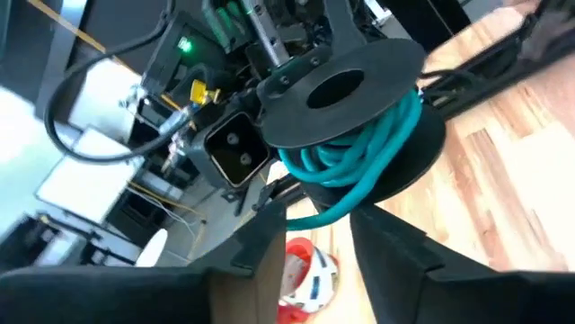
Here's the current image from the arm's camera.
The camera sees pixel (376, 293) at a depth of 83 millimetres.
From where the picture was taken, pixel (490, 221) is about 282 millimetres away.
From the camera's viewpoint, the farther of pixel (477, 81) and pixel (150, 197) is pixel (150, 197).
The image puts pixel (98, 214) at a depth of 3644 millimetres.
